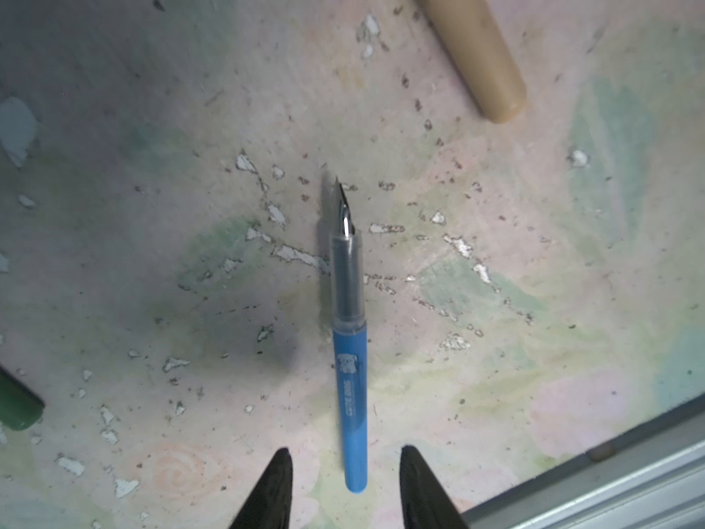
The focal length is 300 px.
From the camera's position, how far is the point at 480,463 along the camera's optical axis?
136 mm

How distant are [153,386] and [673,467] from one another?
24.5cm

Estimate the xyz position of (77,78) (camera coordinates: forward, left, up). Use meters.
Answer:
(0.081, 0.074, 0.046)

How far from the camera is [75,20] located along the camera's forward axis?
78 millimetres

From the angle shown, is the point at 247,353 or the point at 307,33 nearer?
the point at 307,33

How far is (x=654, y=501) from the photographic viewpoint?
0.150 m

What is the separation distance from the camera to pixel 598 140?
0.093 metres

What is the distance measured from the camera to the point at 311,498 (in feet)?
0.454

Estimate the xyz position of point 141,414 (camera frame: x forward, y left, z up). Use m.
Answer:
(0.118, 0.090, -0.059)

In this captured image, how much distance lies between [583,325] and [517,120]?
0.076m

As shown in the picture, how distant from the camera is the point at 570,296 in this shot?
0.360 ft

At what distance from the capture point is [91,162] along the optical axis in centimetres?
8.8

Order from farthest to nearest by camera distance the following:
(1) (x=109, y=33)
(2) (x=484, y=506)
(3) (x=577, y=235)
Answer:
(2) (x=484, y=506) > (3) (x=577, y=235) > (1) (x=109, y=33)

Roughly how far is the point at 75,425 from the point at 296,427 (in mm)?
94

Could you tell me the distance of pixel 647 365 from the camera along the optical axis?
121 millimetres

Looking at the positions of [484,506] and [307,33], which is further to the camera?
[484,506]

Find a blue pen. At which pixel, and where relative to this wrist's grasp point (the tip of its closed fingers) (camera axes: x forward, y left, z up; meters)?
(348,366), offset (0.013, -0.002, 0.024)

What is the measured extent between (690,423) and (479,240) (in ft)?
0.495
